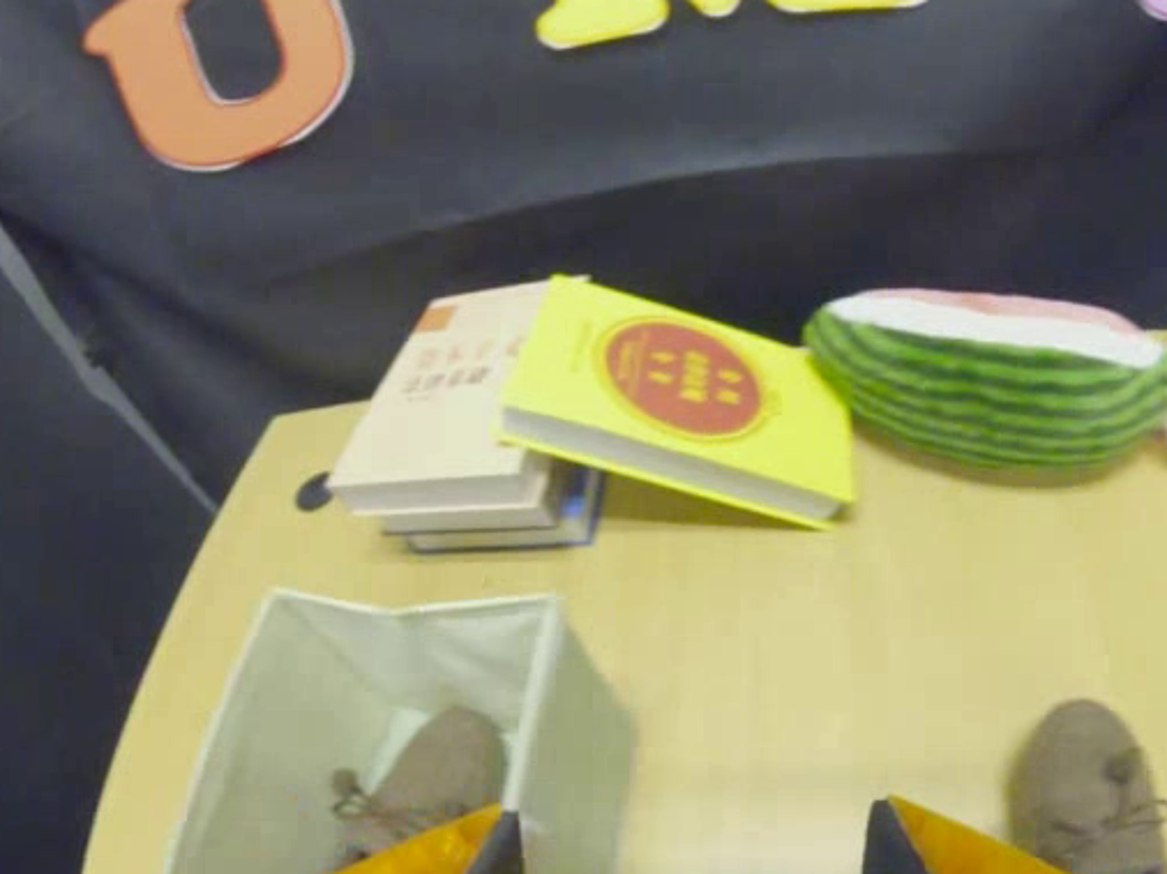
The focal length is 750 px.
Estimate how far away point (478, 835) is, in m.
0.134
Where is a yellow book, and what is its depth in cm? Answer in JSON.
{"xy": [686, 397], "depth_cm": 54.5}
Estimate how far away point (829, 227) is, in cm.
67.1
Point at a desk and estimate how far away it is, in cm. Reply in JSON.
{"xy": [806, 646], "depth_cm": 49.8}
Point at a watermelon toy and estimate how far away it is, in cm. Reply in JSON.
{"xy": [995, 377], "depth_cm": 47.8}
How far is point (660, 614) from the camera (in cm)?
53.9
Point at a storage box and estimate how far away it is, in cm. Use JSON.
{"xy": [298, 716], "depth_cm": 39.3}
